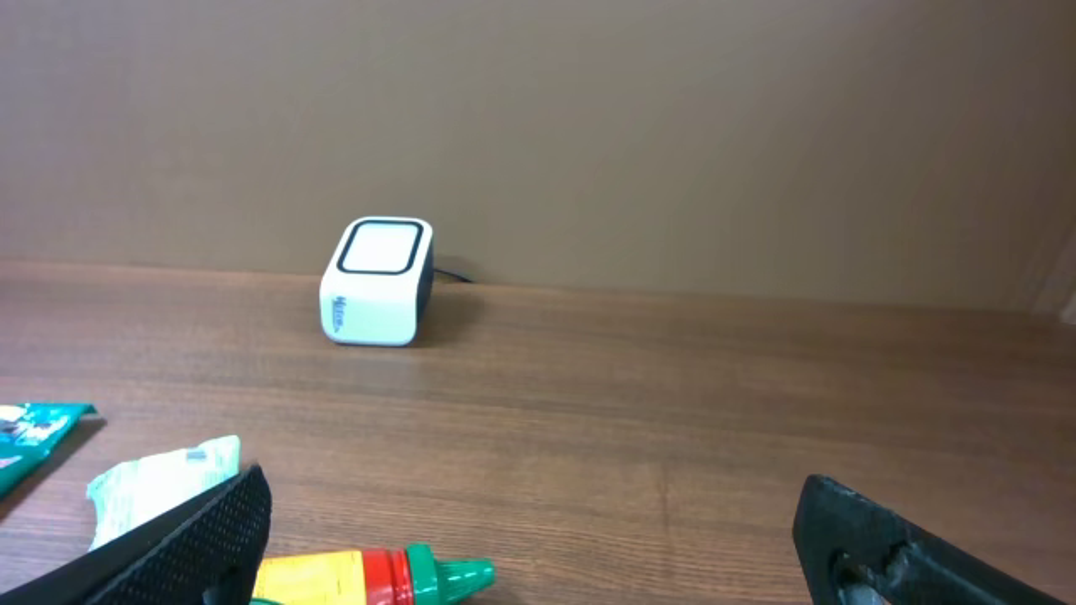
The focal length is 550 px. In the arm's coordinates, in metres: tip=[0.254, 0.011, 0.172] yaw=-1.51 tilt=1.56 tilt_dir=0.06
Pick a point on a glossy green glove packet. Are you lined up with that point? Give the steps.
Glossy green glove packet: pixel (36, 422)
Going straight down, the gripper lands: below the image
Gap right in the image ≈ -0.335 m
Gap up in the image ≈ 0.226 m
Image right, in the arm's axes = (cos(yaw), sin(yaw)) = (cos(-1.51), sin(-1.51)) = (0.061, -0.998)
Image up, in the arm's axes = (-sin(yaw), cos(yaw)) = (0.998, 0.061)
Move = gap right × image right + gap up × image up = -0.335 × (0.061, -0.998) + 0.226 × (0.998, 0.061) = (0.205, 0.348) m
New position = tip + move = (0.254, 0.011) + (0.205, 0.348) = (0.459, 0.359) m
Length of the move = √(0.205² + 0.348²) = 0.404 m
Lined up (within 0.02 m)? 0.404 ≥ 0.02, so no
